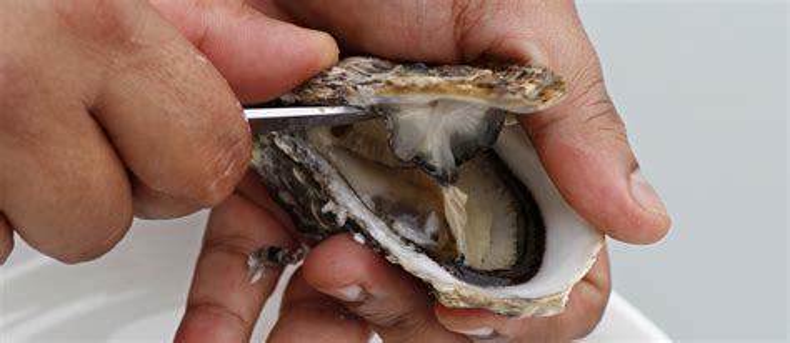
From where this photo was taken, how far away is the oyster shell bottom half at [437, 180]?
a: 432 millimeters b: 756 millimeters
a: 432 millimeters

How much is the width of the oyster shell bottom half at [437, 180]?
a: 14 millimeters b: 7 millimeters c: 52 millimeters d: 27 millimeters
c: 52 millimeters

